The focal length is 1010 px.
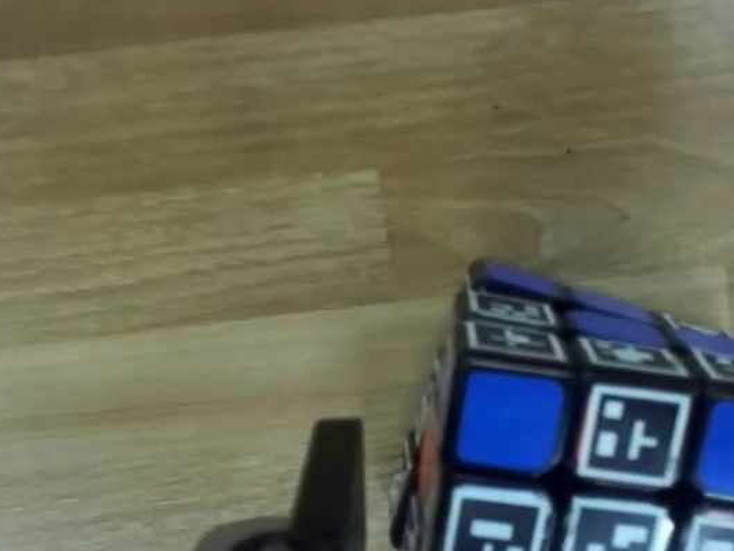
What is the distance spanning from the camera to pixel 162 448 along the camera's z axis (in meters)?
0.215

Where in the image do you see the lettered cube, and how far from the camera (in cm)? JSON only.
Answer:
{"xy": [618, 539], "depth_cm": 15.5}

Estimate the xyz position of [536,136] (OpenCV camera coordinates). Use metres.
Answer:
(0.033, -0.027, 0.198)

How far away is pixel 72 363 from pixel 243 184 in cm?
5.1

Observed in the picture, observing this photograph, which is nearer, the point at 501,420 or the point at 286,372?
the point at 501,420

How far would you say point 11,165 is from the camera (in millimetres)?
203

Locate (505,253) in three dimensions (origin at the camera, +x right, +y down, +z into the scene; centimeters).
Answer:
(2.8, -0.4, 20.3)

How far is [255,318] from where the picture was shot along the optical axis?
208mm

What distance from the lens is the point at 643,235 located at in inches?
7.94

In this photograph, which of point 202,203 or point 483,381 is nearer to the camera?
point 483,381

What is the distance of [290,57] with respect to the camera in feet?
0.645

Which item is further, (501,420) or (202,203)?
(202,203)

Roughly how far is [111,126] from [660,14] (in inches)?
4.21

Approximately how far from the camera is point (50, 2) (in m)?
0.196

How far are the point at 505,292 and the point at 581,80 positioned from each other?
45 millimetres

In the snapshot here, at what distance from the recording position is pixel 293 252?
0.205 meters

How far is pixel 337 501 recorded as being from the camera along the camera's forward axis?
129mm

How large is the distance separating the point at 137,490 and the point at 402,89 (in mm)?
100
